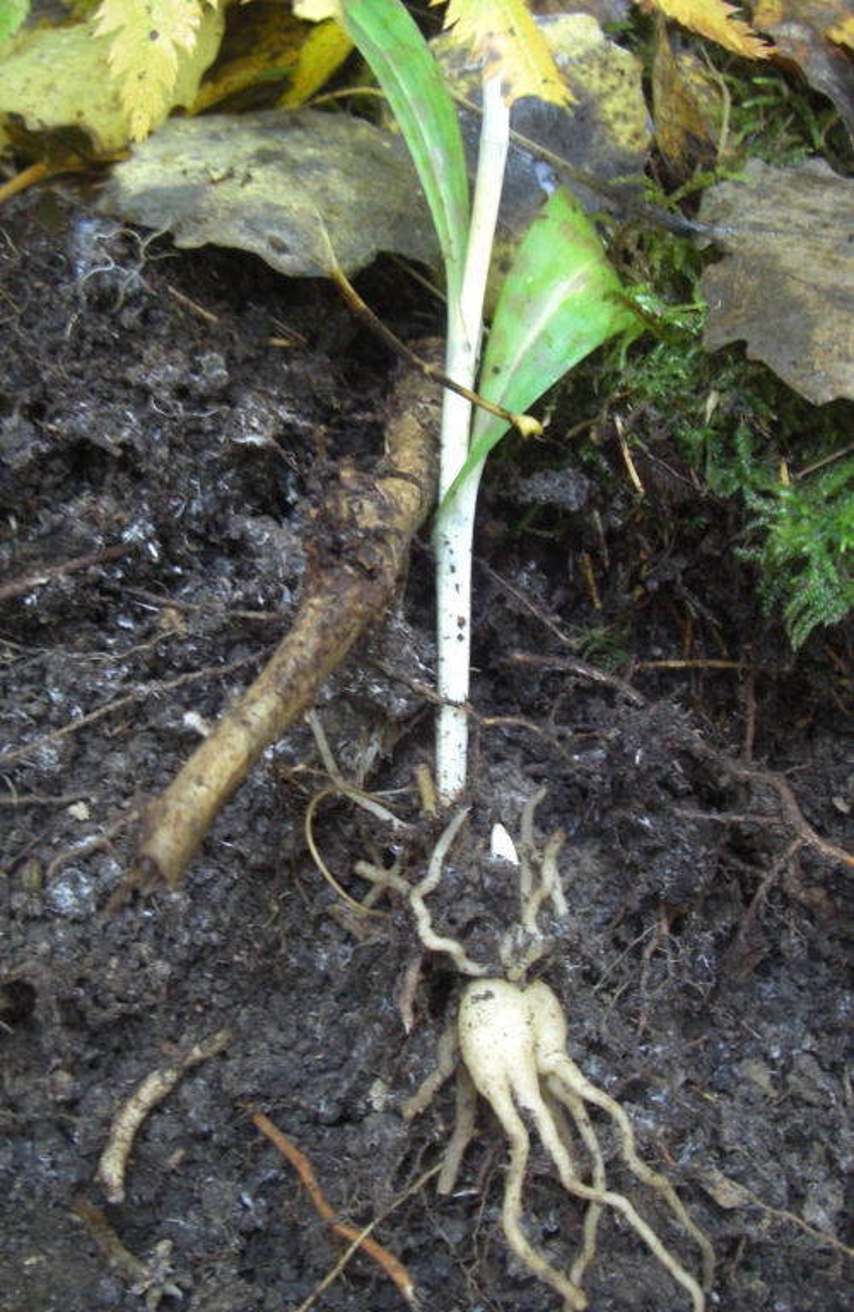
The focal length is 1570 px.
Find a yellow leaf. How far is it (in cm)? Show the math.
Pixel: (316, 62)
Endpoints: (287, 106), (339, 26)
Span in the image = √((339 - 287)² + (106 - 26)²) = 95 px
Real span ≈ 1.9 cm
Depth = focal length · real span / span in the image = 1570 · 1.9 / 95 = 31.4 cm
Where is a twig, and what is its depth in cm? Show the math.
Pixel: (332, 1217)
Endpoints: (255, 1114), (409, 1302)
Span in the image = √((409 - 255)² + (1302 - 1114)²) = 243 px
Real span ≈ 4.1 cm
Depth = focal length · real span / span in the image = 1570 · 4.1 / 243 = 26.5 cm
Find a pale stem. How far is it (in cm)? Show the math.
Pixel: (455, 455)
Endpoints: (444, 803), (496, 76)
Span in the image = √((496 - 444)² + (803 - 76)²) = 729 px
Real span ≈ 13.1 cm
Depth = focal length · real span / span in the image = 1570 · 13.1 / 729 = 28.2 cm
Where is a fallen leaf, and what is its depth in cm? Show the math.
Pixel: (279, 188)
Endpoints: (115, 171), (426, 205)
Span in the image = √((426 - 115)² + (205 - 171)²) = 313 px
Real span ≈ 5.8 cm
Depth = focal length · real span / span in the image = 1570 · 5.8 / 313 = 29.1 cm
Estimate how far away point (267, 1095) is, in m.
0.272
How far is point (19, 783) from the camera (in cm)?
27.6
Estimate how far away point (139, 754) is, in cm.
28.0
